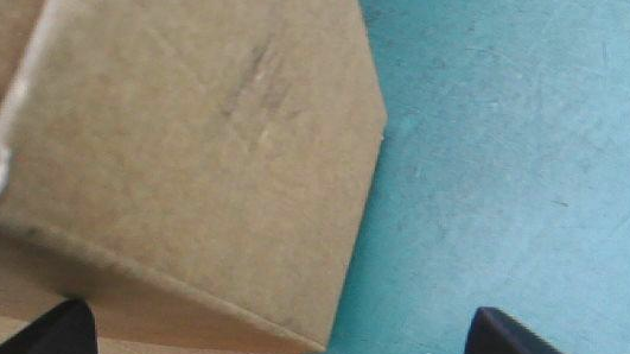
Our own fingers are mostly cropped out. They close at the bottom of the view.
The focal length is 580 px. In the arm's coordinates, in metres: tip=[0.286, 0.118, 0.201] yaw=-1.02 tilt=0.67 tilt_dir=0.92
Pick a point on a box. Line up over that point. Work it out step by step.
Box: pixel (139, 118)
Going straight down, the gripper lands at: (359, 346)
Error right in the image ≈ -0.012 m
Error up in the image ≈ 0.036 m
Image right, in the arm's axes = (cos(yaw), sin(yaw)) = (cos(-1.02), sin(-1.02)) = (0.523, -0.852)
Image up, in the arm's axes = (-sin(yaw), cos(yaw)) = (0.852, 0.523)
Move = error right × image right + error up × image up = -0.012 × (0.523, -0.852) + 0.036 × (0.852, 0.523) = (0.024, 0.029) m
Goal = tip + move = (0.286, 0.118) + (0.024, 0.029) = (0.310, 0.147) m
Distance to move = √(0.024² + 0.029²) = 0.038 m
Lined up already (within 0.02 m)? 0.038 ≥ 0.02, so no
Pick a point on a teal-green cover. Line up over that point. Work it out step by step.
Teal-green cover: pixel (510, 201)
Going straight down, the gripper lands at: (359, 346)
Error right in the image ≈ 0.061 m
Error up in the image ≈ 0.058 m
Image right, in the arm's axes = (cos(yaw), sin(yaw)) = (cos(-1.02), sin(-1.02)) = (0.523, -0.852)
Image up, in the arm's axes = (-sin(yaw), cos(yaw)) = (0.852, 0.523)
Move = error right × image right + error up × image up = 0.061 × (0.523, -0.852) + 0.058 × (0.852, 0.523) = (0.081, -0.022) m
Goal = tip + move = (0.286, 0.118) + (0.081, -0.022) = (0.367, 0.096) m
Distance to move = √(0.081² + (-0.022)²) = 0.084 m
Lined up already (within 0.02 m)? 0.084 ≥ 0.02, so no
